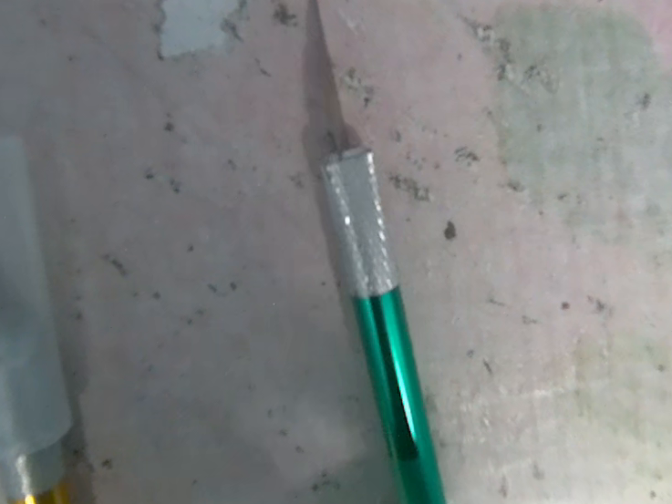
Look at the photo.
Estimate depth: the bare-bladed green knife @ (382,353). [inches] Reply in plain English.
Around 3.9 inches.
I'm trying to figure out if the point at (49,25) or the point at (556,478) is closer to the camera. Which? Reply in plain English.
The closer one is the point at (49,25).
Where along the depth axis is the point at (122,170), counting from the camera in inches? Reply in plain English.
The camera is 3.6 inches from the point at (122,170).
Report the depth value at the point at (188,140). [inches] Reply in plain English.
Maybe 3.6 inches.
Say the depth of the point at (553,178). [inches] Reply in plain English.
It's 3.7 inches away.
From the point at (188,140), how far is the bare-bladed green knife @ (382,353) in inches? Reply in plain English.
The distance is about 1.7 inches.
